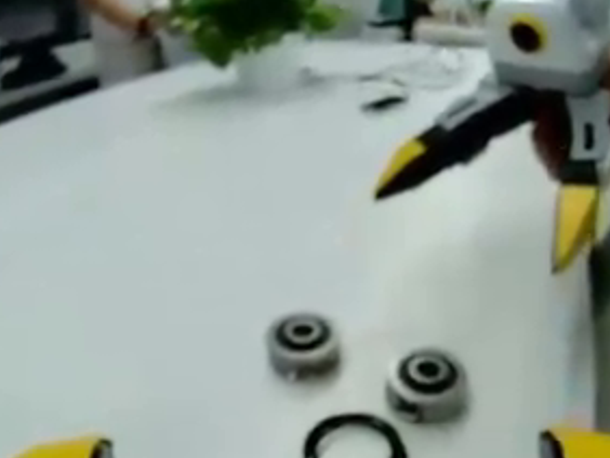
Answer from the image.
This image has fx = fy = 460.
Prompt: how far is the point at <370, 411> from the point at <392, 74> in real life
Measure in m. Round it. Just the number.
Response: 0.99

Prompt: From where the camera stands, is the point at <392, 74> or the point at <316, 48> closer?
Response: point at <392, 74>

Prompt: The point at <57, 65> further away than the point at <589, 351>?
Response: yes

Prompt: Please give distance of the point at <76, 262> from the point at <57, 65>. Measure in m. Round it. Just the number.
Response: 2.38

Prompt: how far apart the point at <589, 351> and the point at <496, 111>
Measure in m. Round it. Just the number.
Response: 0.17

